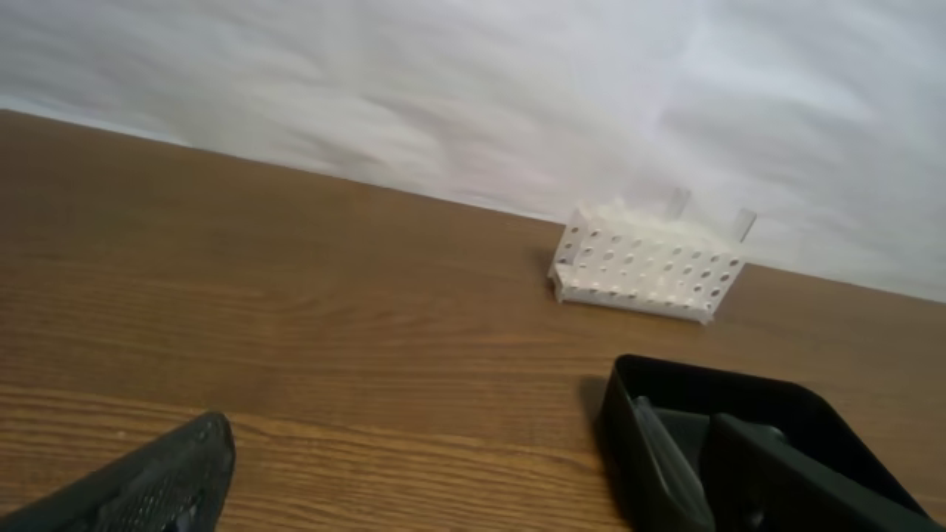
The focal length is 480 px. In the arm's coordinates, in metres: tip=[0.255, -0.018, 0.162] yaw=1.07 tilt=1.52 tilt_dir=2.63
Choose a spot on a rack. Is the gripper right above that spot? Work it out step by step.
Rack: pixel (646, 263)
Going straight down, the gripper lands: below the image
Error right in the image ≈ 0.204 m
Error up in the image ≈ 0.358 m
Image right, in the arm's axes = (cos(yaw), sin(yaw)) = (cos(1.07), sin(1.07)) = (0.480, 0.877)
Image up, in the arm's axes = (-sin(yaw), cos(yaw)) = (-0.877, 0.480)
Move = error right · image right + error up · image up = 0.204 · (0.480, 0.877) + 0.358 · (-0.877, 0.480) = (-0.216, 0.351) m
New position = tip + move = (0.255, -0.018) + (-0.216, 0.351) = (0.039, 0.333) m
Length of the move = √((-0.216)² + 0.351²) = 0.412 m
Lined up (within 0.02 m)? 0.412 ≥ 0.02, so no
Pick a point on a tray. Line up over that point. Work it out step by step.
Tray: pixel (716, 392)
Going straight down, the gripper lands: below the image
Error right in the image ≈ 0.233 m
Error up in the image ≈ 0.219 m
Image right, in the arm's axes = (cos(yaw), sin(yaw)) = (cos(1.07), sin(1.07)) = (0.480, 0.877)
Image up, in the arm's axes = (-sin(yaw), cos(yaw)) = (-0.877, 0.480)
Move = error right · image right + error up · image up = 0.233 · (0.480, 0.877) + 0.219 · (-0.877, 0.480) = (-0.080, 0.309) m
New position = tip + move = (0.255, -0.018) + (-0.080, 0.309) = (0.175, 0.291) m
Length of the move = √((-0.080)² + 0.309²) = 0.319 m
Already lined up (within 0.02 m)? 0.319 ≥ 0.02, so no
